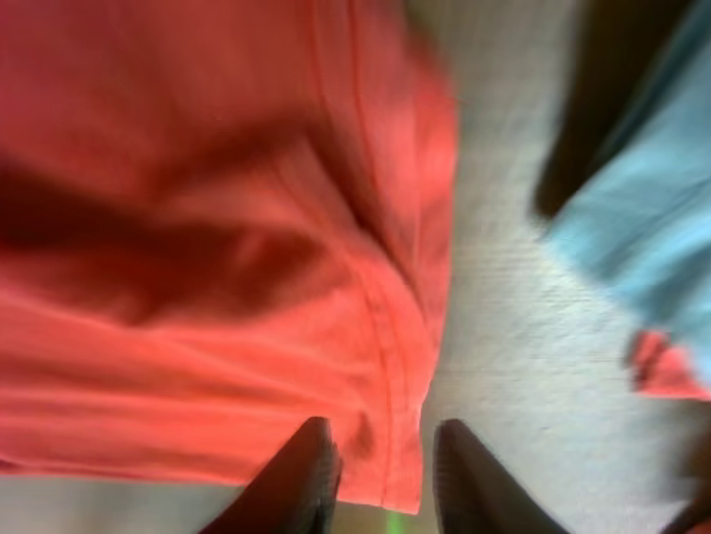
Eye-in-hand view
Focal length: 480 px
Compared with the jaws, the light blue garment at (710,221) is off to the right.
The forward distance from the fingertips along the gripper's axis to the light blue garment at (710,221) is seven millimetres.
